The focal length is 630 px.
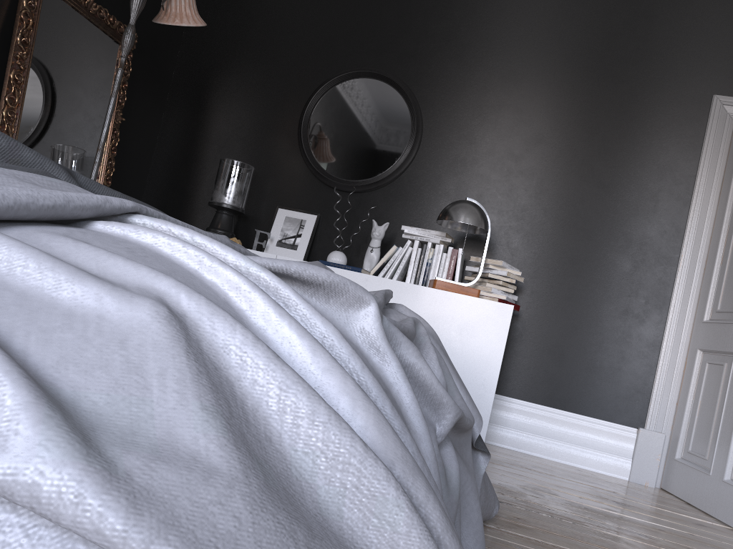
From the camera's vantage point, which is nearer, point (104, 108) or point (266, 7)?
point (104, 108)

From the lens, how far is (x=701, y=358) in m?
3.86

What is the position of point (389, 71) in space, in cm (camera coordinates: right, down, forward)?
(16, -157, 460)

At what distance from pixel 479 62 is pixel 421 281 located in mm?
1661

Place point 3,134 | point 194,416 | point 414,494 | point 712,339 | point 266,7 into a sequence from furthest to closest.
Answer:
point 266,7 > point 712,339 > point 3,134 > point 414,494 > point 194,416

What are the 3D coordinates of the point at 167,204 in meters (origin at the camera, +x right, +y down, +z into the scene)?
(-1.53, -0.64, 4.89)

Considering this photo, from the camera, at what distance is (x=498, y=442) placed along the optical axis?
163 inches

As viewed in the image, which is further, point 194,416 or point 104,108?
point 104,108

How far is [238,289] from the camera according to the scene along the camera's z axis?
0.80 metres

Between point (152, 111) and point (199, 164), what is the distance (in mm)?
529

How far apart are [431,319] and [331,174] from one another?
58.4 inches

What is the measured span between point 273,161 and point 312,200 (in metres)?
0.44

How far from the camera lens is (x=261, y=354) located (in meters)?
0.65

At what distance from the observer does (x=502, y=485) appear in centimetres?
299

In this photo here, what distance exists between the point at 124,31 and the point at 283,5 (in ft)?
5.83

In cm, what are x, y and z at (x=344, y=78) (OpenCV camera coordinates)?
(-16, -152, 463)

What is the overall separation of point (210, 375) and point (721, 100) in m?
4.41

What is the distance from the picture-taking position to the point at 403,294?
376 centimetres

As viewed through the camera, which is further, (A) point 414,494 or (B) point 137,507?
(A) point 414,494

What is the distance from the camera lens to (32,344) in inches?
21.1

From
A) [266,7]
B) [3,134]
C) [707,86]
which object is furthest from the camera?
[266,7]

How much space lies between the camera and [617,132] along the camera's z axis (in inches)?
166

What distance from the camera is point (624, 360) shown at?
4.07 m
